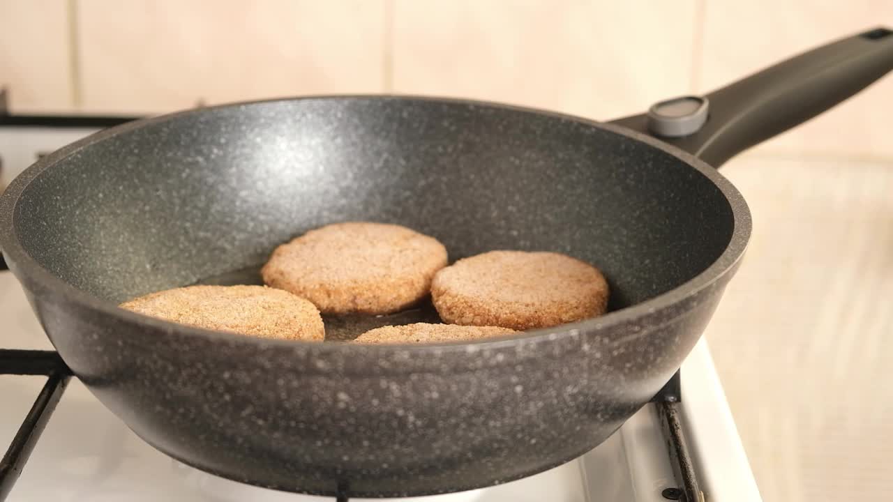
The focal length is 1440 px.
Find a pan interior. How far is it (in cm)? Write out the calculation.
Position in the image: (379, 178)
Opposite edges: (19, 199), (721, 194)
Apparent size = √((721 - 19)² + (199 - 194)²) = 702 px
Real size ≈ 27.0 cm
Distance = focal length · real size / apparent size = 1440 · 27.0 / 702 = 55.4 cm
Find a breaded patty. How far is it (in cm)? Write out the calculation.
Position in the image: (235, 311)
Opposite edges: (121, 304), (321, 320)
Apparent size = √((321 - 121)² + (320 - 304)²) = 201 px
Real size ≈ 6.9 cm
Distance = focal length · real size / apparent size = 1440 · 6.9 / 201 = 49.4 cm
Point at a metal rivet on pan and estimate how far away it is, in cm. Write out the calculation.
Position in the image: (679, 116)
Opposite edges: (648, 123), (709, 107)
Apparent size = √((709 - 648)² + (123 - 107)²) = 63 px
Real size ≈ 2.3 cm
Distance = focal length · real size / apparent size = 1440 · 2.3 / 63 = 52.6 cm
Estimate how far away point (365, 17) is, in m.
0.662
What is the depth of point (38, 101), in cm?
67.2
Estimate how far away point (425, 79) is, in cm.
67.3
